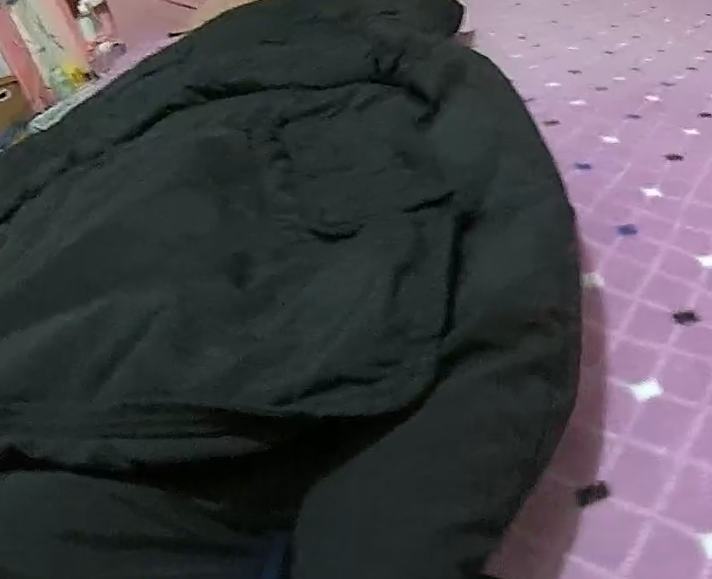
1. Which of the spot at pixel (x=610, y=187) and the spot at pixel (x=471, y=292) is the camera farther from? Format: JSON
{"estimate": "spot at pixel (x=610, y=187)"}
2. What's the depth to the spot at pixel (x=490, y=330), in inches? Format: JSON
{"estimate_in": 4.5}
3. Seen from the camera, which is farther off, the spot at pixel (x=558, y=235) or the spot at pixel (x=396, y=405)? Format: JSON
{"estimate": "spot at pixel (x=558, y=235)"}
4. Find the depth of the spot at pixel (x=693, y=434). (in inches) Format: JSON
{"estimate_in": 4.6}
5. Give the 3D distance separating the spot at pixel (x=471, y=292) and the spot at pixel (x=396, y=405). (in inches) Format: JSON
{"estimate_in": 1.4}
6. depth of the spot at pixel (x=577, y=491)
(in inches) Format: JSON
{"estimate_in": 4.6}
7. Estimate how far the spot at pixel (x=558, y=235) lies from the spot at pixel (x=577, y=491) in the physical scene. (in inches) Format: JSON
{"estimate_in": 2.6}
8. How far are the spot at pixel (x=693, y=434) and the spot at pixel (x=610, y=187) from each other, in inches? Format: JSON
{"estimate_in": 5.3}
